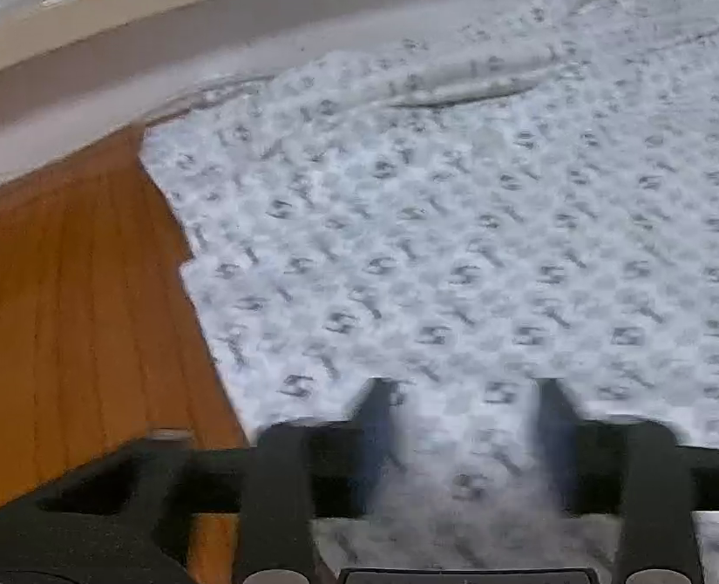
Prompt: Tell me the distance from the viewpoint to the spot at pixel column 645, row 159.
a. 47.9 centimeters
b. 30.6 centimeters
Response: b.

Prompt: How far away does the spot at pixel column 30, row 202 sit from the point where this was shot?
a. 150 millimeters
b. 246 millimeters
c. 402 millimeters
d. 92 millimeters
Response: c.

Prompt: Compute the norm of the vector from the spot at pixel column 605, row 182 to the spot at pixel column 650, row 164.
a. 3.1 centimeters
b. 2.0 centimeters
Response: a.

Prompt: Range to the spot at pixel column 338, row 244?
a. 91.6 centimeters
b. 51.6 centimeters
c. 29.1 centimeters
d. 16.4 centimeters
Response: c.

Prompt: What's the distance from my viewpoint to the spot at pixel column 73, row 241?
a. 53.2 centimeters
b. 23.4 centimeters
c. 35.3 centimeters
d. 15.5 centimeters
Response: c.

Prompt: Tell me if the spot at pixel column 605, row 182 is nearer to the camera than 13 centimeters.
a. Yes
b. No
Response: b.

